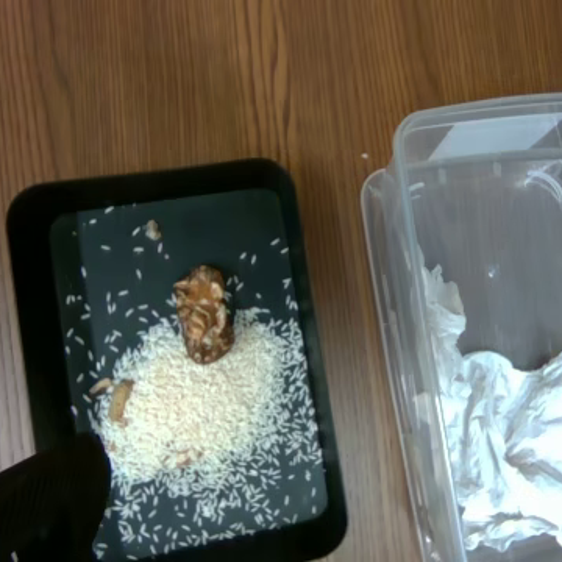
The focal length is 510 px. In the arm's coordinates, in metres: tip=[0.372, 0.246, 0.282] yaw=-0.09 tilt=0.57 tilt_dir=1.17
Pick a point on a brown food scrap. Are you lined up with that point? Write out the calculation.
Brown food scrap: pixel (200, 289)
Going straight down, the gripper lands at: (278, 358)
Error right in the image ≈ -0.056 m
Error up in the image ≈ 0.048 m
Image right, in the arm's axes = (cos(yaw), sin(yaw)) = (cos(-0.09), sin(-0.09)) = (0.996, -0.090)
Image up, in the arm's axes = (-sin(yaw), cos(yaw)) = (0.090, 0.996)
Move = error right × image right + error up × image up = -0.056 × (0.996, -0.090) + 0.048 × (0.090, 0.996) = (-0.051, 0.053) m
Goal = tip + move = (0.372, 0.246) + (-0.051, 0.053) = (0.321, 0.299) m
Length of the move = √((-0.051)² + 0.053²) = 0.074 m
Lined up (within 0.02 m)? 0.074 ≥ 0.02, so no
